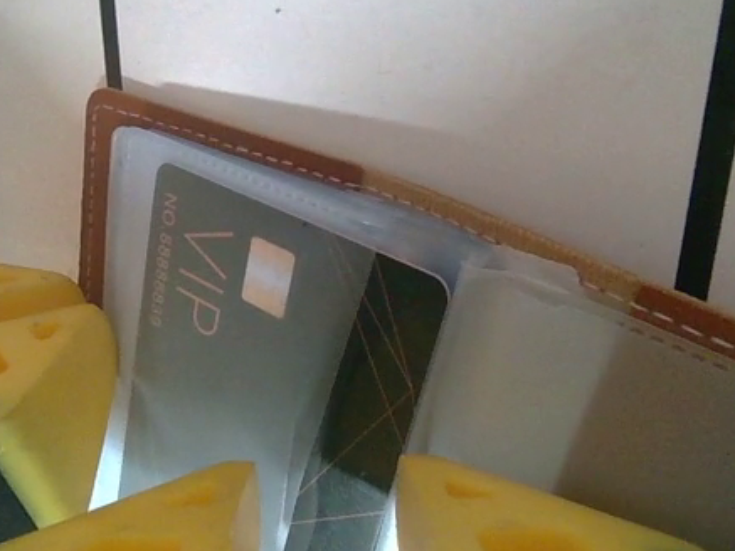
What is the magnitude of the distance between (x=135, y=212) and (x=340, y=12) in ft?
0.168

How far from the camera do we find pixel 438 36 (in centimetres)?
9.3

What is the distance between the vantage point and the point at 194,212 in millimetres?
109

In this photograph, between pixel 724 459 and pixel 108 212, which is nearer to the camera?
pixel 724 459

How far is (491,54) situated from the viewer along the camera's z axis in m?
0.090

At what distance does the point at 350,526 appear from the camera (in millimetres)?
103

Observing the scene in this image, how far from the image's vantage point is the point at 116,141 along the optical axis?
11.9 cm

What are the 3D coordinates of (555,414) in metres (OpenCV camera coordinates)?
(0.022, 0.017, 0.082)

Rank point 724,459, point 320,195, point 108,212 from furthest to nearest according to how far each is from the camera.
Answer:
point 108,212 > point 320,195 > point 724,459

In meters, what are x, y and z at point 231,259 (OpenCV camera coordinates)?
(-0.022, -0.003, 0.105)

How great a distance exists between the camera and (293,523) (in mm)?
109

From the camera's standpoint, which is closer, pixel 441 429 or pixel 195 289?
pixel 441 429

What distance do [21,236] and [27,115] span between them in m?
0.029

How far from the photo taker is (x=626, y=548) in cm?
6.8

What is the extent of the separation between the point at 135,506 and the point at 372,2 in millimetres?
74

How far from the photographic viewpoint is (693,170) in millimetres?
85

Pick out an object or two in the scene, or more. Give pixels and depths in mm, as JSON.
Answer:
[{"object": "dark card", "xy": [384, 345], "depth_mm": 92}]
